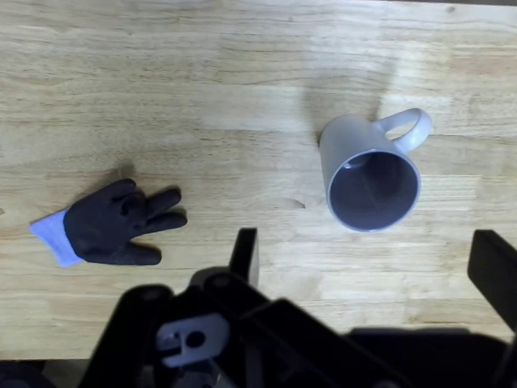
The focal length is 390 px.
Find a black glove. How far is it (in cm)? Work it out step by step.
Location: (107, 226)
Edges: (63, 220), (186, 223)
Apparent span = sqrt((186 - 63)^2 + (223 - 220)^2) = 123 px
Physical span: about 14.7 cm
Distance from the camera = focal length * physical span / apparent span = 390 * 14.7 / 123 = 46.6 cm
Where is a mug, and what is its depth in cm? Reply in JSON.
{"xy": [346, 141], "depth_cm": 37.3}
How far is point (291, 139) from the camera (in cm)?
45.9
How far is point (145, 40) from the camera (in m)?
0.402
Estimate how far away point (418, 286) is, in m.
0.577
